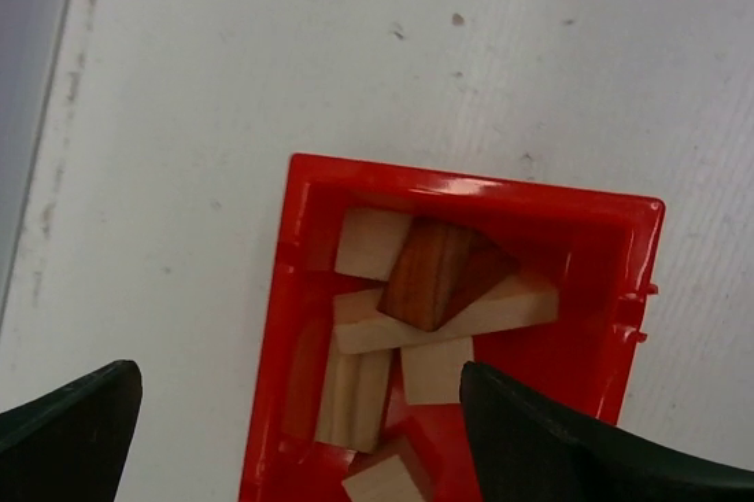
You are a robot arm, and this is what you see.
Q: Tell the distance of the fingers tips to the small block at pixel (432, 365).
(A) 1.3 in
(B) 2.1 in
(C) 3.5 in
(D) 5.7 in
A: C
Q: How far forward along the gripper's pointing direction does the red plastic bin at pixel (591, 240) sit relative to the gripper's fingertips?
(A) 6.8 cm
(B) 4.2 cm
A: A
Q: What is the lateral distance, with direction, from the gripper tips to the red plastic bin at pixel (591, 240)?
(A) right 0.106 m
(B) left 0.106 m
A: A
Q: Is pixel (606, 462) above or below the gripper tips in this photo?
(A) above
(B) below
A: B
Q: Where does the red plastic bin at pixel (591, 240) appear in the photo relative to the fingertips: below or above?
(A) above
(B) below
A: A
